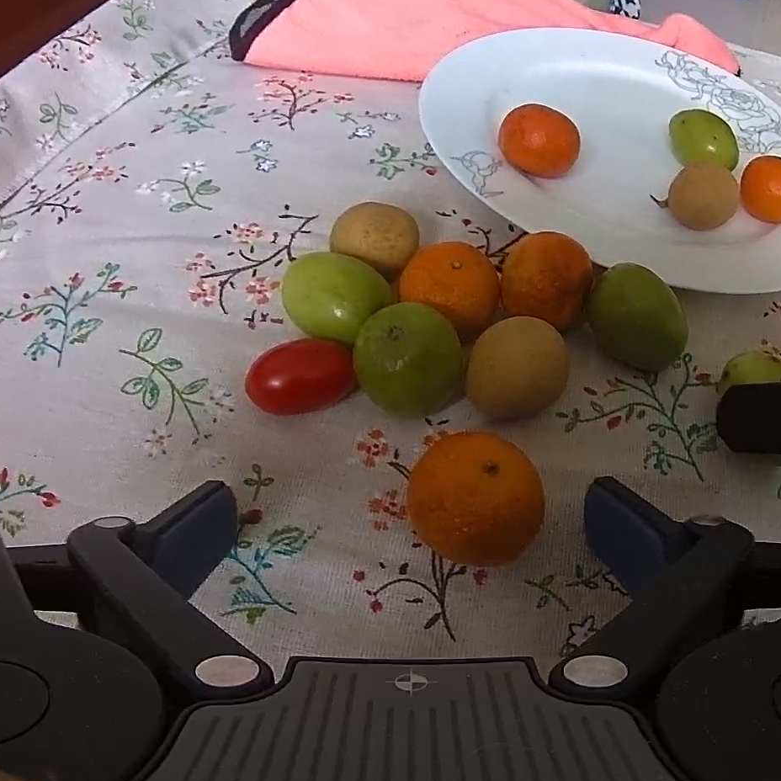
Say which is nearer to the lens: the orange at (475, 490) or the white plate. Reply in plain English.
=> The orange is closest.
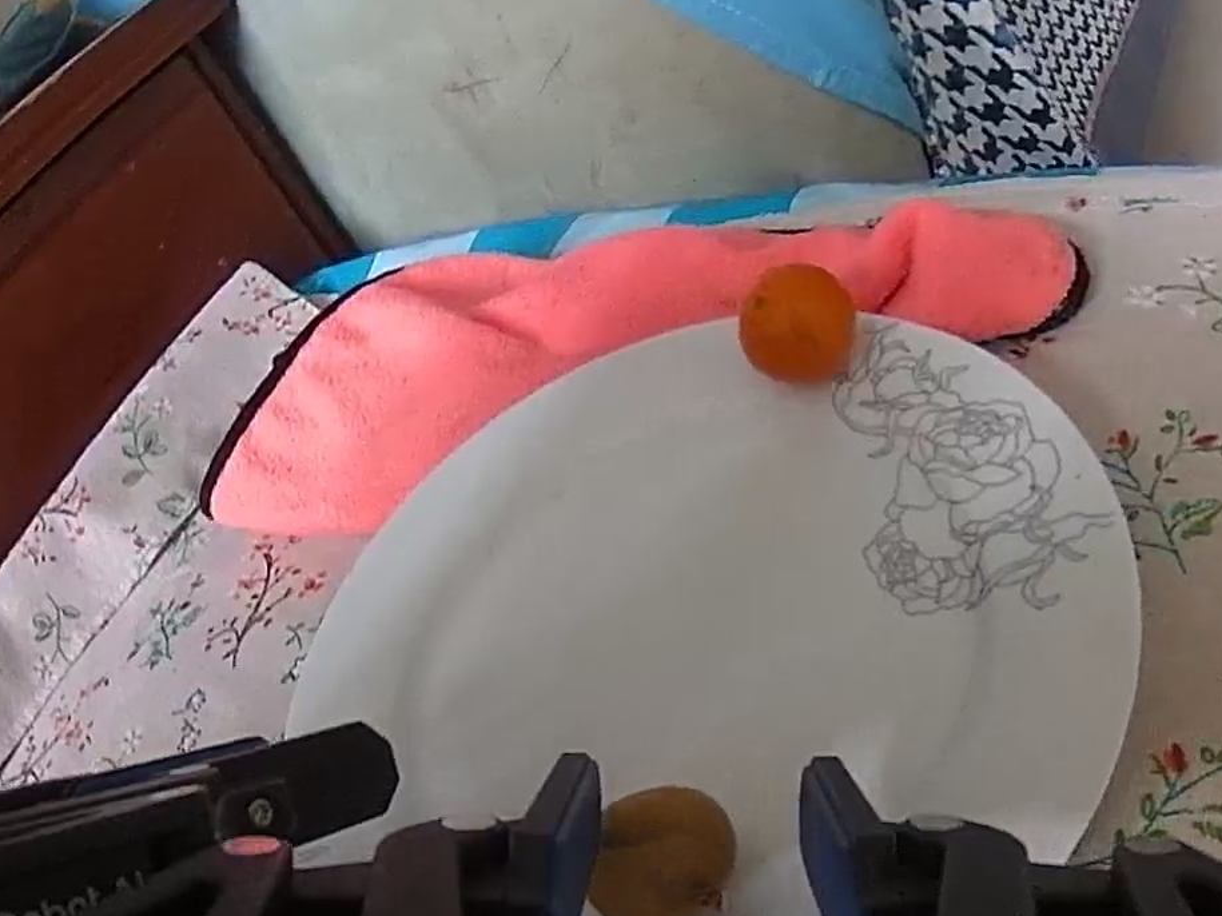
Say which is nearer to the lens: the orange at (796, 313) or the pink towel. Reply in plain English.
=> The orange is closest.
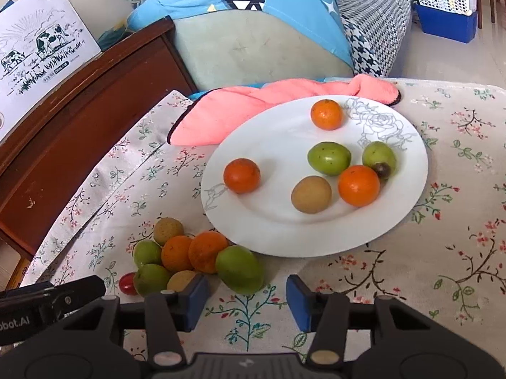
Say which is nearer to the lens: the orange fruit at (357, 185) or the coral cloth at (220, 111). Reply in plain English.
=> The orange fruit is closest.
